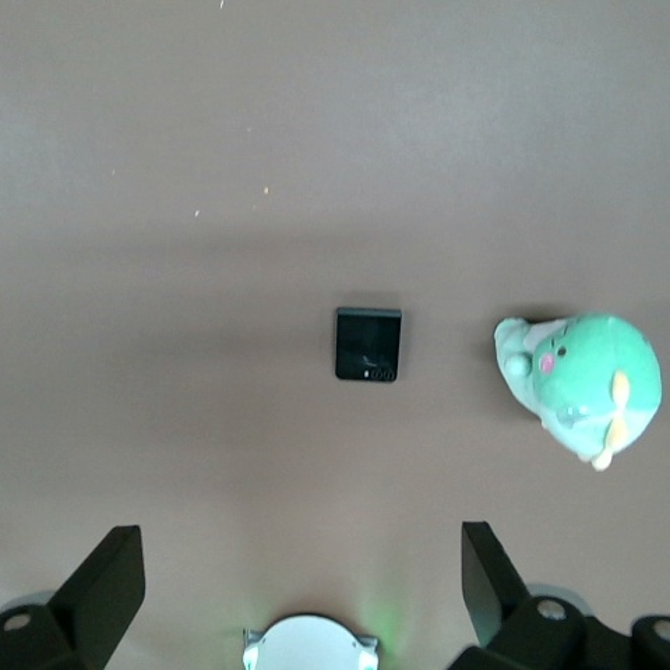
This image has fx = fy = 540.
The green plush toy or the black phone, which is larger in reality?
the green plush toy
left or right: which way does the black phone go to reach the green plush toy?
right
